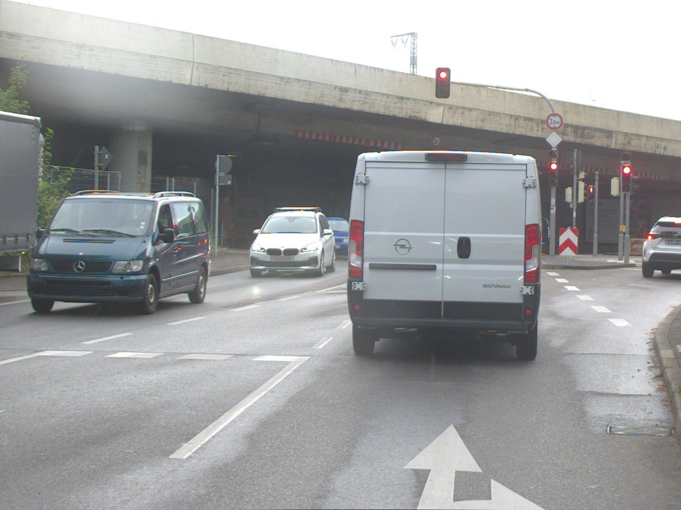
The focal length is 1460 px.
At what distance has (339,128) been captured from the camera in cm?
5723

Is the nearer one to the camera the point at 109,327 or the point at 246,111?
the point at 109,327

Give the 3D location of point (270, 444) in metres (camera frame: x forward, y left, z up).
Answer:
(10.14, 0.49, -1.31)

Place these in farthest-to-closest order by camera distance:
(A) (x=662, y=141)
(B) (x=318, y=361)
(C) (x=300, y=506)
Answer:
(A) (x=662, y=141), (B) (x=318, y=361), (C) (x=300, y=506)

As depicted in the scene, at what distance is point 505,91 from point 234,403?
161 ft

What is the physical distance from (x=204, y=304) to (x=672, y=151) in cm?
4775

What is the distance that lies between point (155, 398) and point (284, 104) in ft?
138

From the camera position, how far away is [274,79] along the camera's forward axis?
51401 mm

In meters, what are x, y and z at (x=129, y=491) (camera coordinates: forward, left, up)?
(8.43, 1.22, -1.36)

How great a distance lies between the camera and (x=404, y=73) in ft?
184

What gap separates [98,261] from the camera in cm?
2190

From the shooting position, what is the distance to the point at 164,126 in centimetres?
5265

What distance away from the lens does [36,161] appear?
86.2 feet

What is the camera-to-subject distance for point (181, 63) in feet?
159

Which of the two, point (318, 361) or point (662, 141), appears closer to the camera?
point (318, 361)

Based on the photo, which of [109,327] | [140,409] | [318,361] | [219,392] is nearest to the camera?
[140,409]

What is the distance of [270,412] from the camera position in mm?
11645

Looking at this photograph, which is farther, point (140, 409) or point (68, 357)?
point (68, 357)

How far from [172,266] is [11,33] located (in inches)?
942

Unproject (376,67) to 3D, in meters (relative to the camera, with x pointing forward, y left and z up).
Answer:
(55.05, -1.38, 7.04)

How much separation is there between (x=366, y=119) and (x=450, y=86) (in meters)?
8.76

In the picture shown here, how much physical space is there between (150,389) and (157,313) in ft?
30.4

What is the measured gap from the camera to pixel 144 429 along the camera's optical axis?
425 inches
